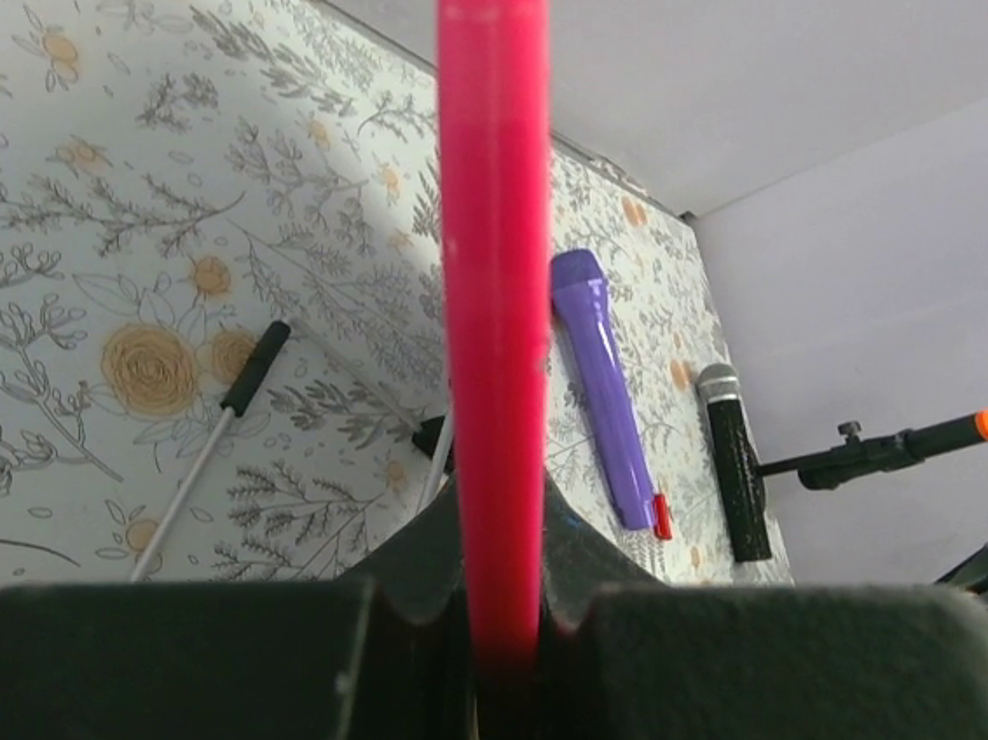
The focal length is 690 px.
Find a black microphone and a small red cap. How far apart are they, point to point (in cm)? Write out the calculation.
Black microphone: at (732, 451), depth ≈ 78.3 cm
Small red cap: at (662, 527), depth ≈ 61.1 cm
Gap across the image ≈ 12.8 cm
Depth gap = 78.3 - 61.1 = 17.2 cm
Straight-line distance = sqrt(gap across the image^2 + depth gap^2) = sqrt(12.8^2 + 17.2^2) = 21.4 cm
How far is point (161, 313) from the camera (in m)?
0.282
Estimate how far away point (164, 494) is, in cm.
26.2
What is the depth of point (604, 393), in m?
0.551
